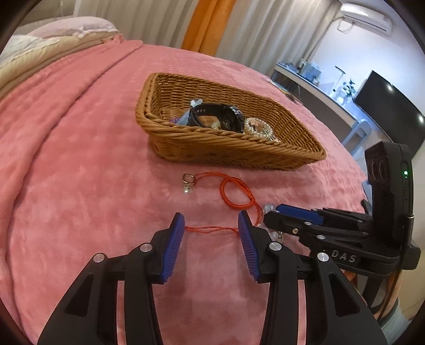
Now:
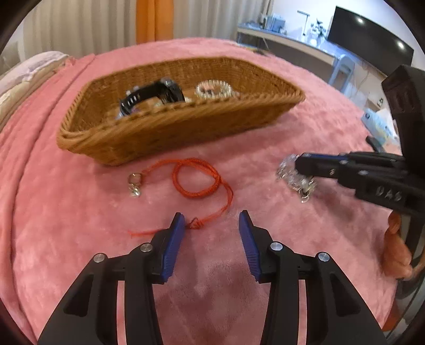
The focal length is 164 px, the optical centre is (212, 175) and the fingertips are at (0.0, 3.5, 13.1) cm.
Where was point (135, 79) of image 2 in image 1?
[194, 89]
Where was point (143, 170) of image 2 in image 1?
[196, 173]
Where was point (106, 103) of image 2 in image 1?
[163, 99]
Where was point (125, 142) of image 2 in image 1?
[193, 147]
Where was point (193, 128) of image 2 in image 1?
[242, 156]
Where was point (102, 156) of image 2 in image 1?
[165, 148]
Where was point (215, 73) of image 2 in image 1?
[258, 111]
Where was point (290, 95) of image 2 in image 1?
[316, 152]
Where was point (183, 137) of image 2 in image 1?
[231, 160]
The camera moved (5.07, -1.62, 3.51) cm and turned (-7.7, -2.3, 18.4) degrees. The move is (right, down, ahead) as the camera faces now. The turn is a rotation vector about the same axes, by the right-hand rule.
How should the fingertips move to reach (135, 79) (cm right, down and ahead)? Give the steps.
In image 1: (194, 89)
Lens distortion: too large to triangulate
Depth: about 20.8 cm
Right of the camera: about -12.3 cm
Down from the camera: about -15.4 cm
Offset = (right, down, depth) - fingertips = (-12.3, -15.4, 20.8) - (0.0, 3.5, 13.1) = (-12.3, -18.9, 7.7) cm
Between the fingers? no
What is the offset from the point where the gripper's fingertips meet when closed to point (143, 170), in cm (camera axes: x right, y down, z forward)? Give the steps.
In image 1: (196, 173)
Lens distortion: too large to triangulate
Depth: about 14.8 cm
Right of the camera: about -6.7 cm
Down from the camera: about -0.5 cm
Offset = (right, down, depth) - fingertips = (-6.7, -0.5, 14.8) - (0.0, 3.5, 13.1) = (-6.7, -4.0, 1.7) cm
Between the fingers? no
